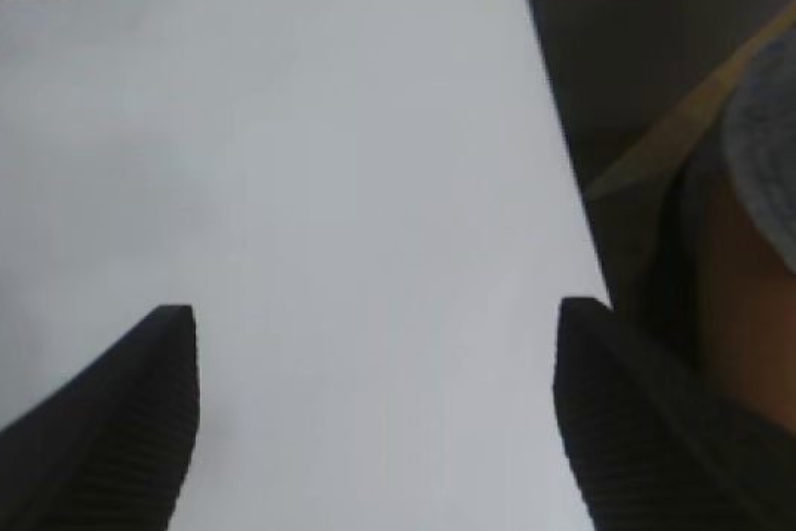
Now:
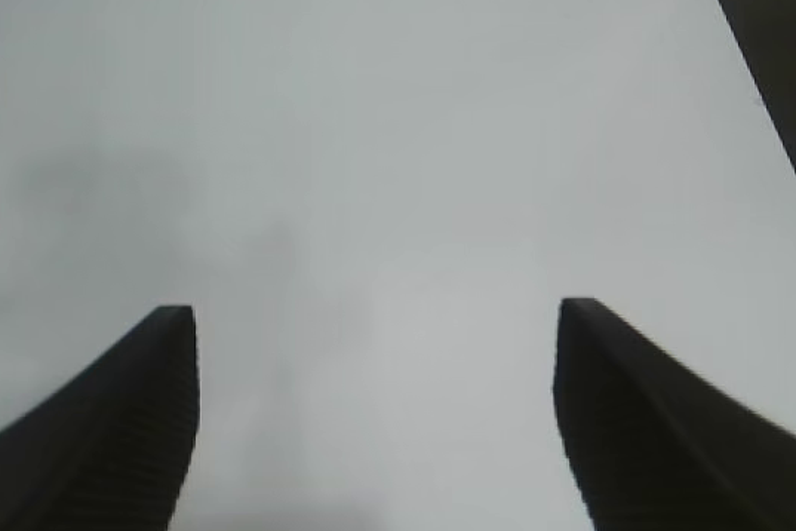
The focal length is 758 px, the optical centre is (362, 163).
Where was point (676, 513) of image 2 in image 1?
on the gripper
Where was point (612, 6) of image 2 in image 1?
[520, 308]
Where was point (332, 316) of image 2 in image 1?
out of view
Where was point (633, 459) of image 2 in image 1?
on the gripper
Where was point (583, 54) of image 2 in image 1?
[499, 370]
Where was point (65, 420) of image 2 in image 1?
on the gripper
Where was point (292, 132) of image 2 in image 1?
[244, 496]
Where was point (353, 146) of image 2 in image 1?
[303, 505]
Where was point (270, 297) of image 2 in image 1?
out of view
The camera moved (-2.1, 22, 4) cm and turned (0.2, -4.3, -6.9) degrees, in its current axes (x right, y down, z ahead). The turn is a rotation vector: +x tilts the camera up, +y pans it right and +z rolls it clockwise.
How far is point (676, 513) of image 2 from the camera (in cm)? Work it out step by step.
Match in image 1: it moves with the camera, so can't triangulate
Depth by eye ≈ 8.1 cm
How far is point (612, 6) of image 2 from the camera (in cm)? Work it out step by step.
Match in image 1: (520, 308)
Lens distortion: small
Corrected for the turn = (520, 308) rotated by (-0.2, 4.3, 6.9) degrees = (561, 335)
Disparity in y = 335 − 6 = 329 px
Pixels from centre = 335 − 163 = 172 px
Depth = (focal length × move down − pixels from centre × move ahead) / disparity = (758 × 22 − 172 × 4) / 329 = (16676 − 688) / 329 = 15988 / 329 = 48.6 cm
